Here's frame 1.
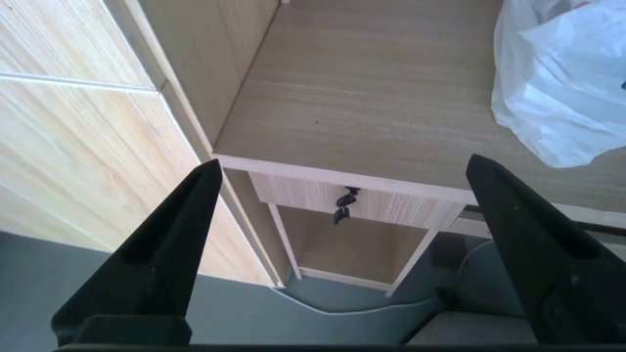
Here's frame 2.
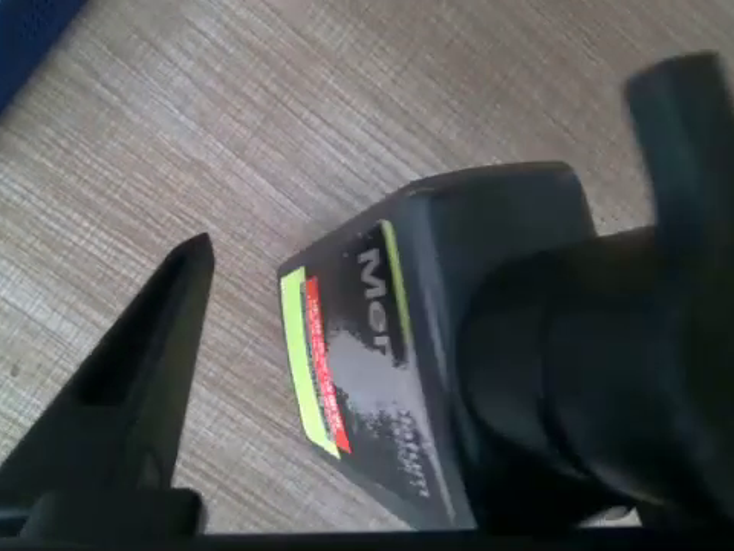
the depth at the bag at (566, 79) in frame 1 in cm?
30.9 cm

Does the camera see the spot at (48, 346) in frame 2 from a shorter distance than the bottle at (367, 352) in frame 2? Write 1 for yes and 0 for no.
0

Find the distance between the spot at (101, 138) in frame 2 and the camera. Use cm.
15.9 cm

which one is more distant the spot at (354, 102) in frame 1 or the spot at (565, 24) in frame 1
the spot at (354, 102) in frame 1

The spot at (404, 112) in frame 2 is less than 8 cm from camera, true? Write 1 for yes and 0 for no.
0

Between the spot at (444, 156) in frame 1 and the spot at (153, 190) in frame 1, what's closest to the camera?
the spot at (444, 156) in frame 1

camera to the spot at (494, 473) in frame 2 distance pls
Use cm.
7.8 cm

